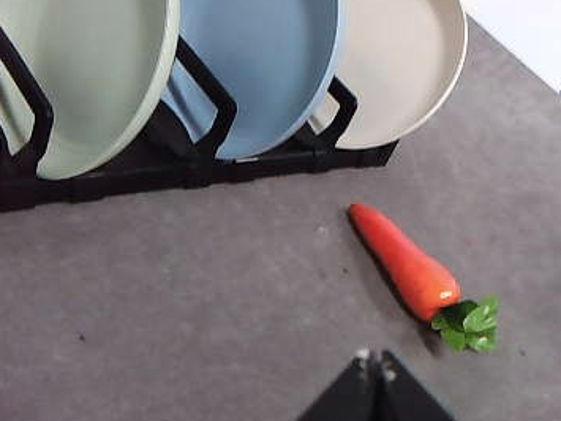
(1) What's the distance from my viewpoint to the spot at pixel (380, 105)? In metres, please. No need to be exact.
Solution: 0.69m
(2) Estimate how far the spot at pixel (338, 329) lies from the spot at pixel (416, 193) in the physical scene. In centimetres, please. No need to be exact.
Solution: 23cm
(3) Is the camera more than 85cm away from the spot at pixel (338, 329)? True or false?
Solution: false
